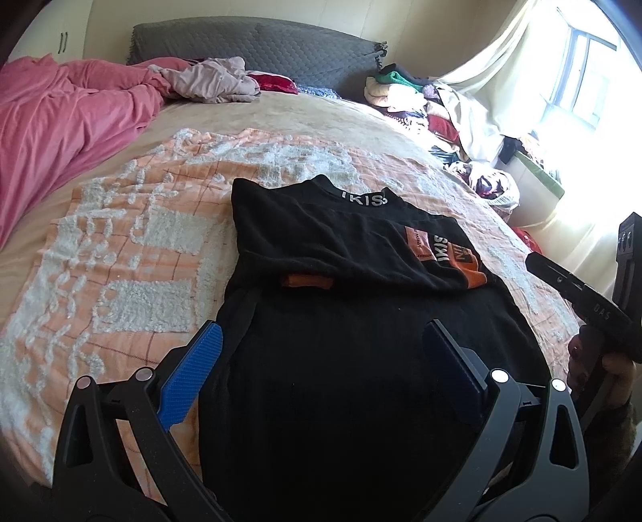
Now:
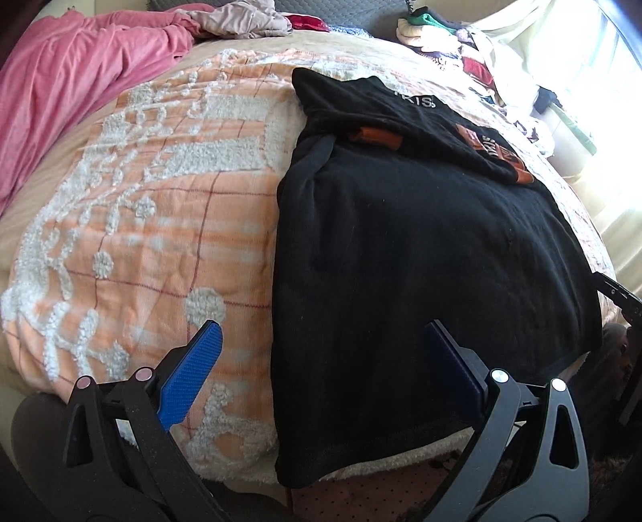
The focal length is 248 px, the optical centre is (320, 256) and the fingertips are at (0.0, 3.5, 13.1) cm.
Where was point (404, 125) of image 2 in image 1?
[335, 265]
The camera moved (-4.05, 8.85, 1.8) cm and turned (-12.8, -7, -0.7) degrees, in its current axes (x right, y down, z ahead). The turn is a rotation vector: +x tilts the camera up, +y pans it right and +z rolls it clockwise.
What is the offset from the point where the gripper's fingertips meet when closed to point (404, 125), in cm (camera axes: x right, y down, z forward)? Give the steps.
Match in image 1: (335, 265)
Lens distortion: too large to triangulate
Estimated depth: about 21.6 cm
Right of the camera: about 8.5 cm
Down from the camera: about -13.3 cm
From the fingertips = (right, down, depth) - fingertips = (8.5, -13.3, 21.6) - (0.0, 3.5, 13.1) = (8.5, -16.8, 8.5) cm
Would the fingertips close on that exact spot? no
